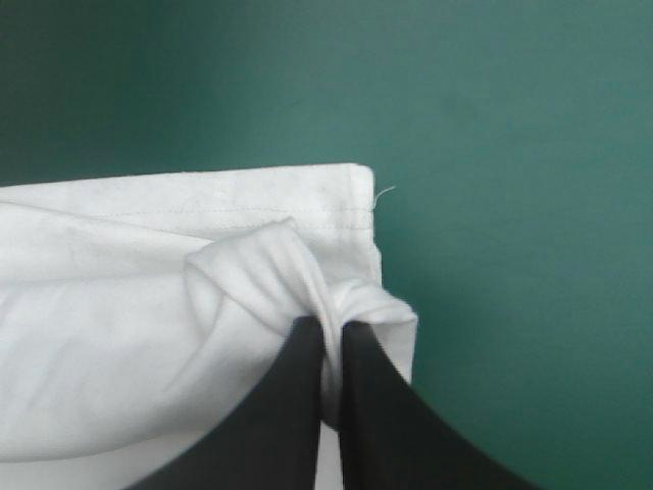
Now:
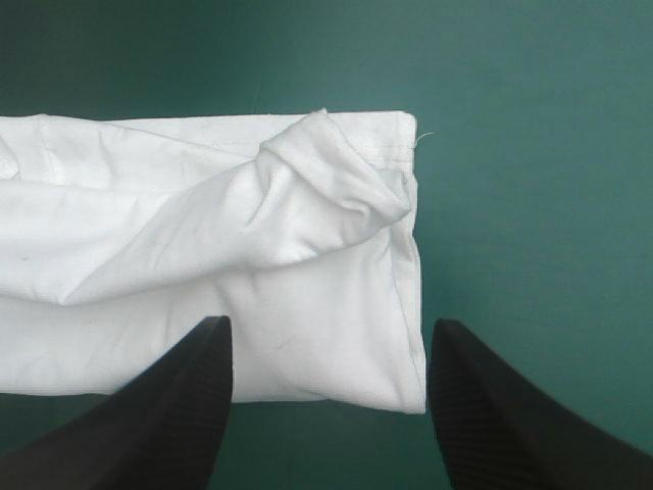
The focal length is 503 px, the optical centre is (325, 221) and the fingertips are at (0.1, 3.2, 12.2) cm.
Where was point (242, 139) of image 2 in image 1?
[148, 207]
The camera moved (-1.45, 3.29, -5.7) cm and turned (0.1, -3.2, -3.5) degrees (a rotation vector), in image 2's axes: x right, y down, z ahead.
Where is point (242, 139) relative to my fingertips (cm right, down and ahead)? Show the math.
In image 1: (148, 207)
Lens distortion: small
Without the rotation = (148, 207) rotated by (-0.1, 3.2, 3.5) degrees = (180, 198)
Shift in x = 180 − 242 = -62 px
Pixels from centre = 180 − 325 = -145 px
Depth = (focal length × move right − pixels from centre × move ahead) / shift = (503 × (-1.45) − (-145) × (-5.7)) / (-62) = (-729.35 − 826.5) / (-62) = -1555.85 / (-62) = 25.1 cm
Right of the camera = (x − centre x) × depth / focal length = (242 − 325) × 25.1 / 503 = -4.1 cm
Down from the camera = (y − centre y) × depth / focal length = (139 − 221) × 25.1 / 503 = -4.1 cm
Offset = (right, down, depth) − fingertips = (-4.1, -4.1, 25.1) − (0.1, 3.2, 12.2) = (-4.2, -7.3, 12.9) cm
Between the fingers? no
